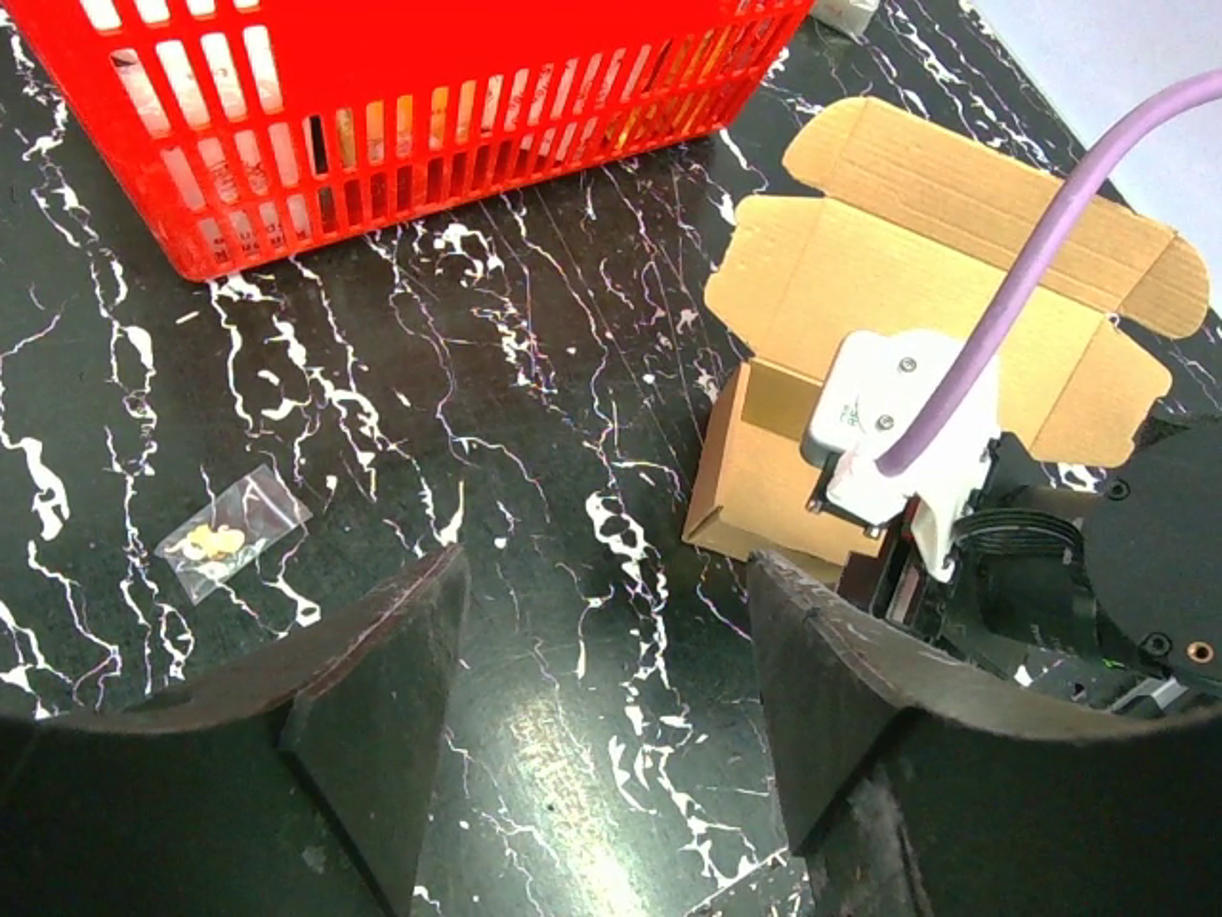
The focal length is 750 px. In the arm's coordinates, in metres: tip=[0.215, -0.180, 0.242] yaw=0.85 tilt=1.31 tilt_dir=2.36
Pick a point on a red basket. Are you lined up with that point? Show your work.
Red basket: pixel (264, 128)
Going straight down, the gripper lands at: (485, 704)
Error right in the picture ≈ -0.124 m
Error up in the picture ≈ 0.216 m
Picture right, in the arm's axes = (cos(yaw), sin(yaw)) = (cos(0.85), sin(0.85)) = (0.660, 0.751)
Picture up, in the arm's axes = (-sin(yaw), cos(yaw)) = (-0.751, 0.660)
Move = error right × picture right + error up × picture up = -0.124 × (0.660, 0.751) + 0.216 × (-0.751, 0.660) = (-0.244, 0.049) m
Target = tip + move = (0.215, -0.180) + (-0.244, 0.049) = (-0.029, -0.131) m
Length of the move = √((-0.244)² + 0.049²) = 0.249 m
Lined up (within 0.02 m)? 0.249 ≥ 0.02, so no
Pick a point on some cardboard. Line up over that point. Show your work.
Cardboard: pixel (927, 214)
Going straight down, the gripper lands at: (485, 704)
Error right in the picture ≈ 0.195 m
Error up in the picture ≈ 0.238 m
Picture right, in the arm's axes = (cos(yaw), sin(yaw)) = (cos(0.85), sin(0.85)) = (0.660, 0.751)
Picture up, in the arm's axes = (-sin(yaw), cos(yaw)) = (-0.751, 0.660)
Move = error right × picture right + error up × picture up = 0.195 × (0.660, 0.751) + 0.238 × (-0.751, 0.660) = (-0.050, 0.304) m
Target = tip + move = (0.215, -0.180) + (-0.050, 0.304) = (0.165, 0.124) m
Length of the move = √((-0.050)² + 0.304²) = 0.308 m
Lined up before the move (within 0.02 m)? 0.308 ≥ 0.02, so no
